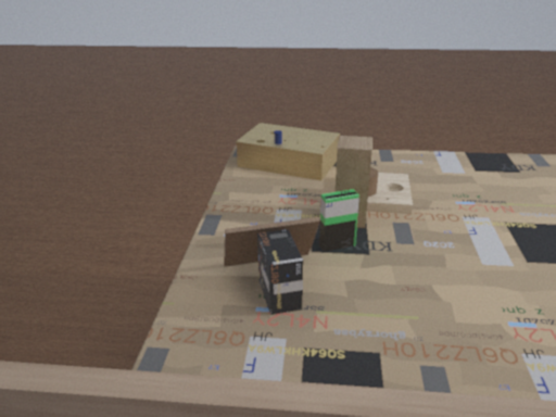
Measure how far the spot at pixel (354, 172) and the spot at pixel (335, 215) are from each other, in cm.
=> 8 cm
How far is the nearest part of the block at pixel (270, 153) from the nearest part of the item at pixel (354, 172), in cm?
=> 11 cm
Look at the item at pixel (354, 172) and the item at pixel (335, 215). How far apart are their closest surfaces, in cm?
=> 4 cm
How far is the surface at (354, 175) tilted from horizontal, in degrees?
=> 90°
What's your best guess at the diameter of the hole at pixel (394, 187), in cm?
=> 3 cm
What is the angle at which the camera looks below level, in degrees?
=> 29°
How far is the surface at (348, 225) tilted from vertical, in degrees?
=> 0°
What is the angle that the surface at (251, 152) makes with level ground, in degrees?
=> 90°
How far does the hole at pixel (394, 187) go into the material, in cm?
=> 1 cm
